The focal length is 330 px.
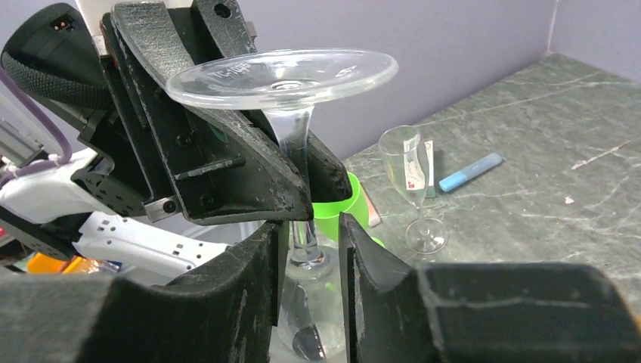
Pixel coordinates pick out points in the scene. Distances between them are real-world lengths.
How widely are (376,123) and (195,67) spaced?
62.3cm

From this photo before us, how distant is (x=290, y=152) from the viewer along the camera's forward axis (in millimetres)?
110

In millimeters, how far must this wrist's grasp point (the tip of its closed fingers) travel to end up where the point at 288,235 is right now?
16

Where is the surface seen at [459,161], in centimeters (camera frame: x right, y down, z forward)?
(24.8, -3.4, 61.2)

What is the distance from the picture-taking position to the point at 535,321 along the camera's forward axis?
31 millimetres

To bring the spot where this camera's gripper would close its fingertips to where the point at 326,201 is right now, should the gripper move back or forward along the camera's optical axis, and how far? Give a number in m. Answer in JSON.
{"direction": "back", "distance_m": 0.037}

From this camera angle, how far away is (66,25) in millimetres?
191

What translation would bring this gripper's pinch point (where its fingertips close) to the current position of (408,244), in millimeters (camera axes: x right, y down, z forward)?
(139, 87, 384)

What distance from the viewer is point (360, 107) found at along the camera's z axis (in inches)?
27.20

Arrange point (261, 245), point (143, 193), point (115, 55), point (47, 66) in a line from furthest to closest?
point (143, 193) → point (47, 66) → point (115, 55) → point (261, 245)

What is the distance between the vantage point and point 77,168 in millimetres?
298

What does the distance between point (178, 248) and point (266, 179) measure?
14.55 inches

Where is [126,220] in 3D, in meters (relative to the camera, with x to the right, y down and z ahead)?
(-0.270, 0.055, 0.439)

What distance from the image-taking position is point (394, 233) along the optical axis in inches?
21.93

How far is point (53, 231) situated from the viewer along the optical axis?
1.312ft

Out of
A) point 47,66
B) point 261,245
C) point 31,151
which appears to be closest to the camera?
point 261,245

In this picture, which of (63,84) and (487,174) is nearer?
(63,84)

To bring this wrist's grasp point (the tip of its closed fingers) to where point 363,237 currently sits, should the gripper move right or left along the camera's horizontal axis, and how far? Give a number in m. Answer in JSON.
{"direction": "right", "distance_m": 0.018}

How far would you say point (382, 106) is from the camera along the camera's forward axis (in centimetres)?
70.4

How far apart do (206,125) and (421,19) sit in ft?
1.96

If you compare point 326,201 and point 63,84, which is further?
point 63,84

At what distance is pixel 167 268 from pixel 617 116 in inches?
29.54

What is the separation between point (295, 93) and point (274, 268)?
0.185 ft

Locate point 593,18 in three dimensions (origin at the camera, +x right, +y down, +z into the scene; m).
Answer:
(0.516, -0.311, 0.626)

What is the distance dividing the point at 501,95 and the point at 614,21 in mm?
213

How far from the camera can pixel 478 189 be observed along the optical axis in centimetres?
55.6
